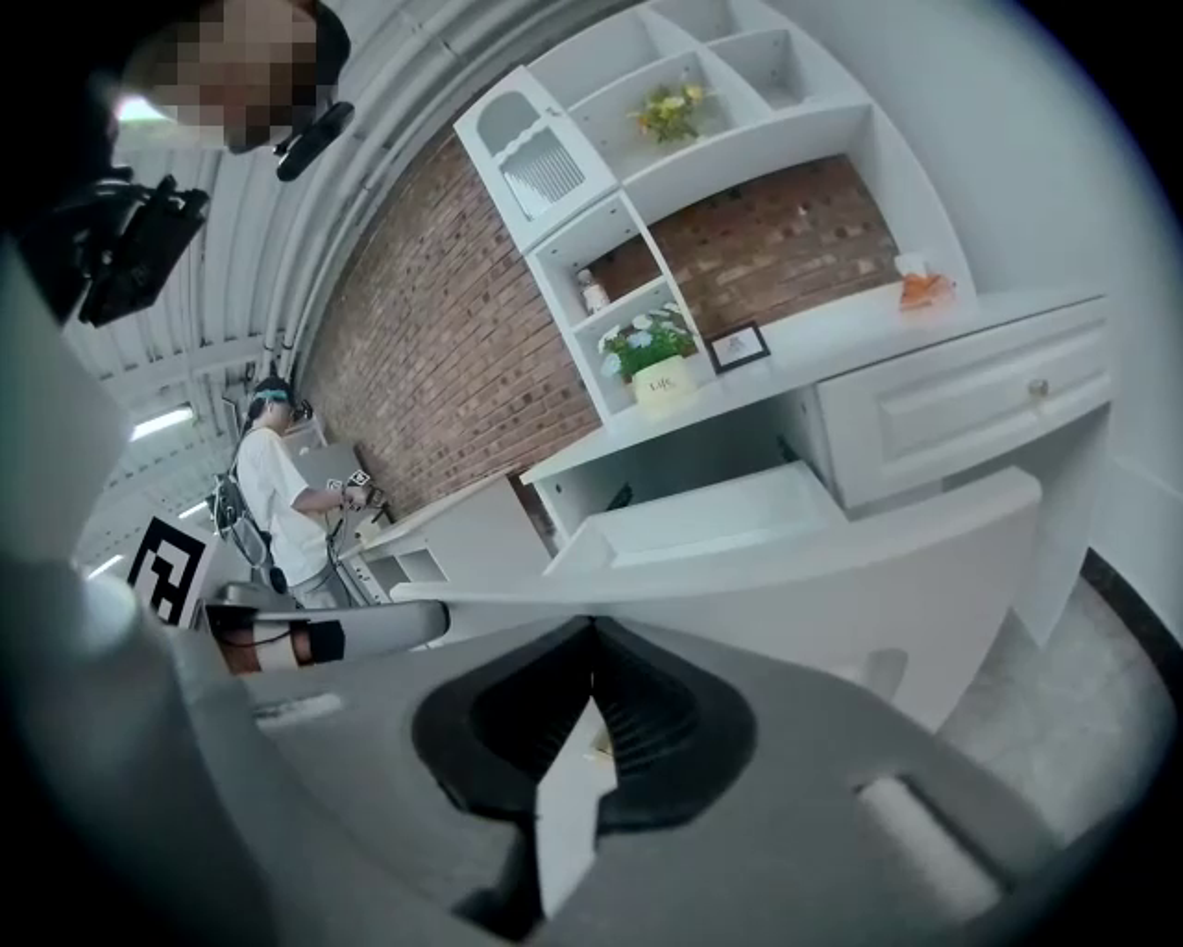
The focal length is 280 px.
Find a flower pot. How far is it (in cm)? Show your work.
Location: (662, 385)
Opposite edges: (637, 401), (690, 374)
Size in pixels = sqrt((690 - 637)^2 + (401 - 374)^2) = 59 px
Actual size ≈ 11.4 cm
Distance from the camera = focal length * actual size / size in pixels = 280 * 11.4 / 59 = 54.1 cm
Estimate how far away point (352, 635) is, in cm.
10.9
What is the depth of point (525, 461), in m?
1.262
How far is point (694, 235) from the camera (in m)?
0.688
